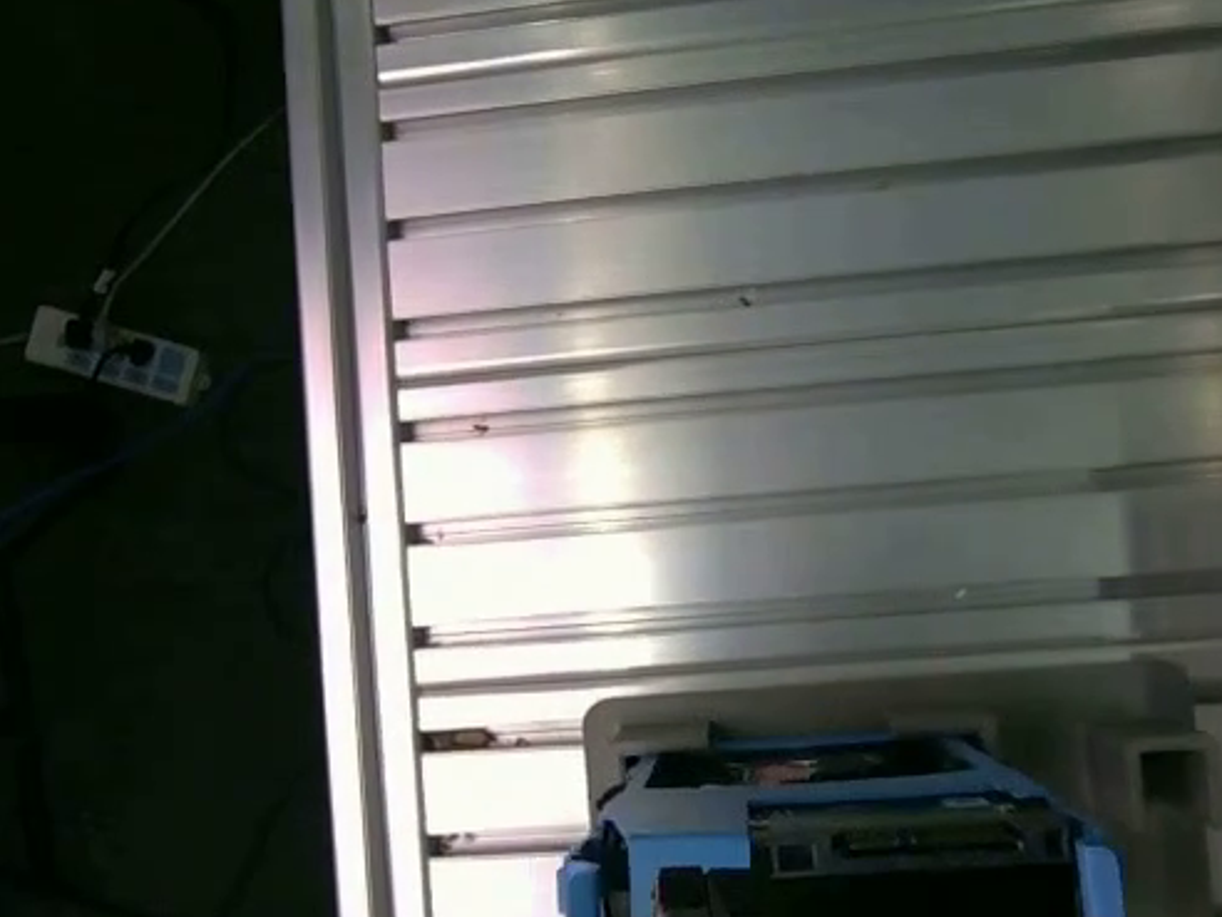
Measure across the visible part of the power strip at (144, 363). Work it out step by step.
True span ≈ 24.5 cm
Edges: (30, 332), (207, 381)
Span in pixels = √((207 − 30)² + (381 − 332)²) = 184 px
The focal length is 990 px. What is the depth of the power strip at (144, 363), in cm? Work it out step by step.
Distance = focal length × true span ÷ span in pixels = 990 × 24.5 ÷ 184 = 131.8 cm
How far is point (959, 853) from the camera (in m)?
0.209
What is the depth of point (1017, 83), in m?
0.364
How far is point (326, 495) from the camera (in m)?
0.383
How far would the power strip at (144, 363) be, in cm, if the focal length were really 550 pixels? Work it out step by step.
Distance = focal length × true span ÷ span in pixels = 550 × 24.5 ÷ 184 = 73.2 cm
